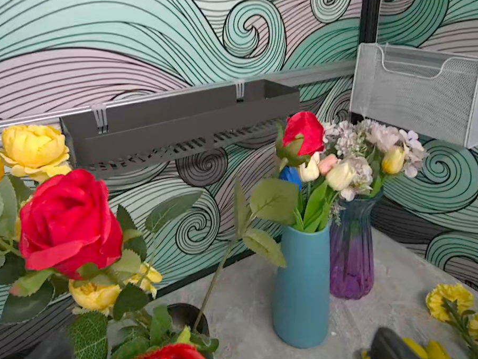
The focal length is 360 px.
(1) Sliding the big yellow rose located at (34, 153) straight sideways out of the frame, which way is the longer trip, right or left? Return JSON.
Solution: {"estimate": "right"}
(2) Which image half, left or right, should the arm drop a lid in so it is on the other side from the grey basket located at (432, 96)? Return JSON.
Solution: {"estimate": "left"}
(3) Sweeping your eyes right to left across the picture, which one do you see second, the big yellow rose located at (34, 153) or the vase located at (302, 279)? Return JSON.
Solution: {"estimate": "the big yellow rose"}
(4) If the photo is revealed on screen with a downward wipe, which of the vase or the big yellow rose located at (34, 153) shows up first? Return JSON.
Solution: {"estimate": "the big yellow rose"}
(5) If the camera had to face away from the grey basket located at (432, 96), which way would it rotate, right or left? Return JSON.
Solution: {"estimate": "left"}
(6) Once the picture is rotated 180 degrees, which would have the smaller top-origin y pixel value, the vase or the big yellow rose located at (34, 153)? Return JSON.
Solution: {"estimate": "the vase"}
